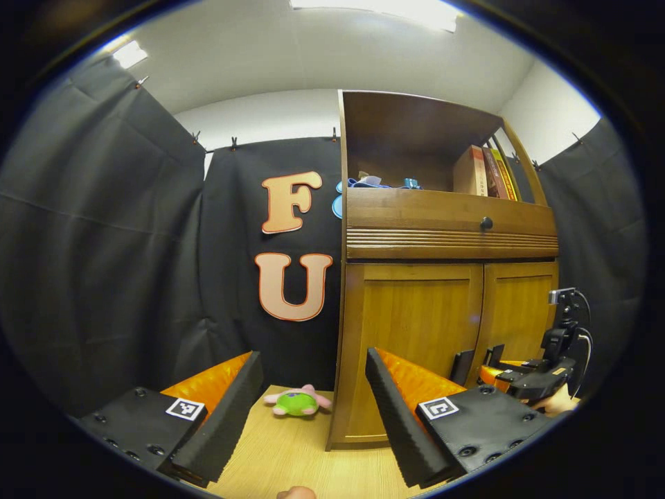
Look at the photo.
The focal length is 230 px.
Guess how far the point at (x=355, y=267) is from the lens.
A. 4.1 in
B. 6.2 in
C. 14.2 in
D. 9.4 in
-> C
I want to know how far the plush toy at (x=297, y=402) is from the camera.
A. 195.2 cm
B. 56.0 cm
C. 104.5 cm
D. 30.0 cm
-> B
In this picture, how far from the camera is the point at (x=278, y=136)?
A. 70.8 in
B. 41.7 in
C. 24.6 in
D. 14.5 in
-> B
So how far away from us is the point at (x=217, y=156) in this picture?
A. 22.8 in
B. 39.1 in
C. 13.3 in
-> B
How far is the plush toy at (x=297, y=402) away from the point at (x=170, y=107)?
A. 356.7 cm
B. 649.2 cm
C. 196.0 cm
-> A
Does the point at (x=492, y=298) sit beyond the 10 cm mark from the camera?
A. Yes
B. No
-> A
